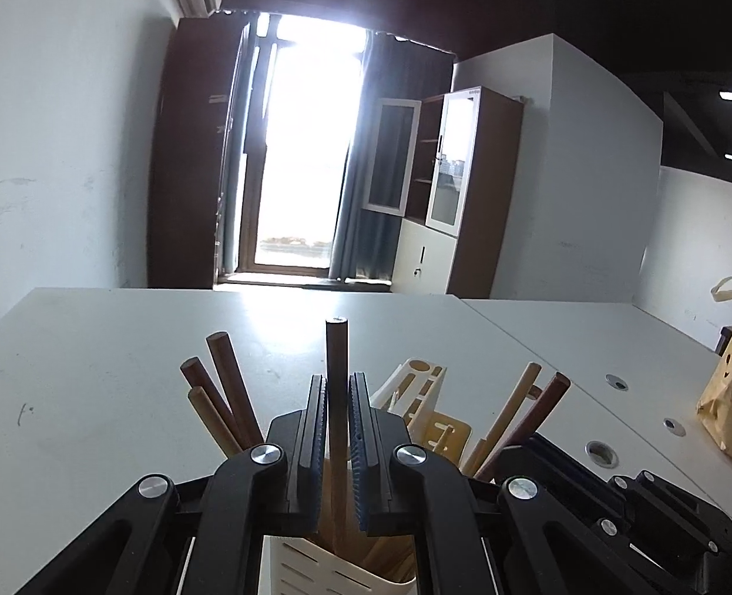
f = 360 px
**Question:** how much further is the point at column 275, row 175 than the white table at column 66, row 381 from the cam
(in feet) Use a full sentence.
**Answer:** Seen from the camera, the point at column 275, row 175 lies further off than the white table at column 66, row 381 by about 8.9 ft.

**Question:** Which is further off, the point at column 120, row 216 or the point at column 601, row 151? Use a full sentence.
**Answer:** Comparing the point at column 120, row 216 with the point at column 601, row 151, the object at greater depth is the point at column 601, row 151.

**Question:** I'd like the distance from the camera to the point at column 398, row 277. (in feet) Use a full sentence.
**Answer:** The point at column 398, row 277 lies at roughly 10.5 ft from the camera.

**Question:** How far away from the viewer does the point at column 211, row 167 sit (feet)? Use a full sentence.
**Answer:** In this image, the depth of the point at column 211, row 167 is roughly 6.3 ft.

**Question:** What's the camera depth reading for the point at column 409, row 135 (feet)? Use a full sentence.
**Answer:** The z-distance from the camera to the point at column 409, row 135 is 9.6 ft.

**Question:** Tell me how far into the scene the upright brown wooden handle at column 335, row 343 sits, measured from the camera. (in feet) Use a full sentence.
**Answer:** The estimated depth of the upright brown wooden handle at column 335, row 343 from the camera is 0.4 ft.

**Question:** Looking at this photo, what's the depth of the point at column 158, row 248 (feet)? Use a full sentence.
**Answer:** Seen from the camera, the point at column 158, row 248 lies at a depth of 6.5 ft.

